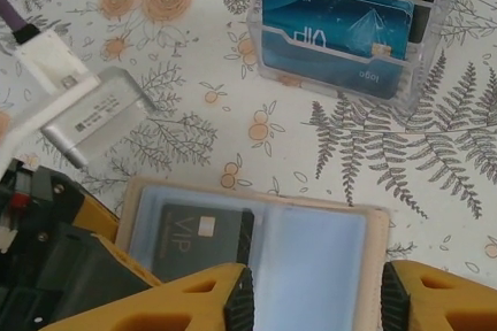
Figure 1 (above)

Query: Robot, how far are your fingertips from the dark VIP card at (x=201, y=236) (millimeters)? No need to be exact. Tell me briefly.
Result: I estimate 202 millimetres.
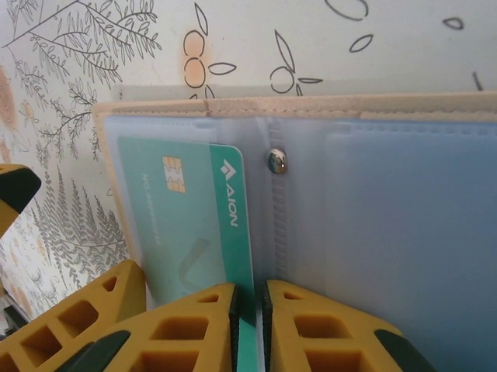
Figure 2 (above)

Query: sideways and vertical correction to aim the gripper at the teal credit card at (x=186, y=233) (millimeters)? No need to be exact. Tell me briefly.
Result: 21 millimetres left and 14 millimetres up in the tool frame.
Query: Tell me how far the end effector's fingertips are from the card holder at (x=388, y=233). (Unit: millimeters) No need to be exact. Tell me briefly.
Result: I'd put it at 46 millimetres.
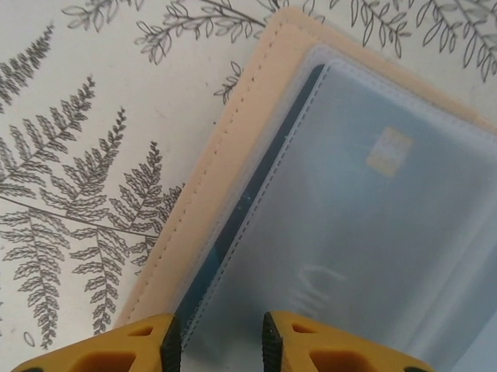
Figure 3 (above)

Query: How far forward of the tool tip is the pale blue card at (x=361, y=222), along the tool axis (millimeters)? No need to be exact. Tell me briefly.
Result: The pale blue card at (x=361, y=222): 13 millimetres.
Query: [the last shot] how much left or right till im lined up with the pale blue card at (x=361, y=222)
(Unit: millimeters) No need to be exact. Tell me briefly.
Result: 38 millimetres right, approximately.
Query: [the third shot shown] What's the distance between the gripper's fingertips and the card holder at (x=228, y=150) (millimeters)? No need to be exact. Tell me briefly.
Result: The fingertips are 48 millimetres from the card holder at (x=228, y=150).
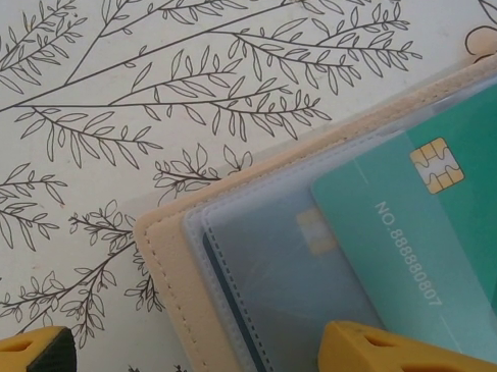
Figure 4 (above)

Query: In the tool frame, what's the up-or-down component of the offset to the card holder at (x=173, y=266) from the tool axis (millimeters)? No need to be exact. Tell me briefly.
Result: About 8 millimetres up.
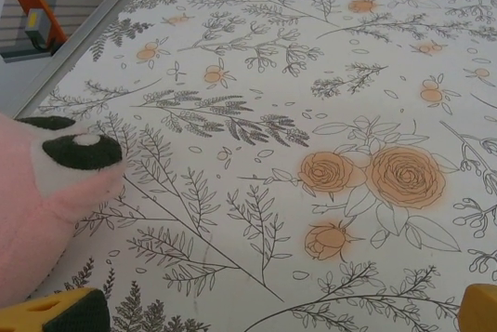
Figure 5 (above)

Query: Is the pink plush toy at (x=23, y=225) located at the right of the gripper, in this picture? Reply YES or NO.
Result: NO
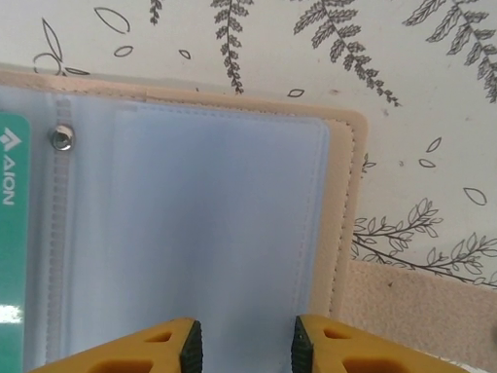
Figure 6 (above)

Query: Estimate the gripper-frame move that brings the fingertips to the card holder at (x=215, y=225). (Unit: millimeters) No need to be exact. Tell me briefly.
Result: 8 millimetres left, 21 millimetres up and 17 millimetres forward, gripper frame.
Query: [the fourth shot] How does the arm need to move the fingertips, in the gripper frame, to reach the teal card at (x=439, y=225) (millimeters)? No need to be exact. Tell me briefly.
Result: You'd move 56 millimetres right, 25 millimetres up and 12 millimetres forward.
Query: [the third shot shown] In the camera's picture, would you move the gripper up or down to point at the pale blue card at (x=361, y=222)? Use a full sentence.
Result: Shift up, then it points at the pale blue card at (x=361, y=222).
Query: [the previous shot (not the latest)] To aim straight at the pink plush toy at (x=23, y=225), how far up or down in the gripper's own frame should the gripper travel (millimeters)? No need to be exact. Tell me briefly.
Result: The pink plush toy at (x=23, y=225) is 3 millimetres up.
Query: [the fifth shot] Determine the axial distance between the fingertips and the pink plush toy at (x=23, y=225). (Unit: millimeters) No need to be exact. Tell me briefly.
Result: 30 millimetres more.
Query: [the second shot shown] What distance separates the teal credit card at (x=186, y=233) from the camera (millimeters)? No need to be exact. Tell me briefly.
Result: Roughly 100 millimetres from the viewpoint.
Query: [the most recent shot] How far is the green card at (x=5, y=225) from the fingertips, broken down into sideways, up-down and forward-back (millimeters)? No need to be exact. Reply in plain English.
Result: 63 millimetres left, 22 millimetres up and 16 millimetres forward from the fingertips.
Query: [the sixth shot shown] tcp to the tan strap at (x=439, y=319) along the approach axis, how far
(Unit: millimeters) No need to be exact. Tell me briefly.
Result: Approximately 12 millimetres.
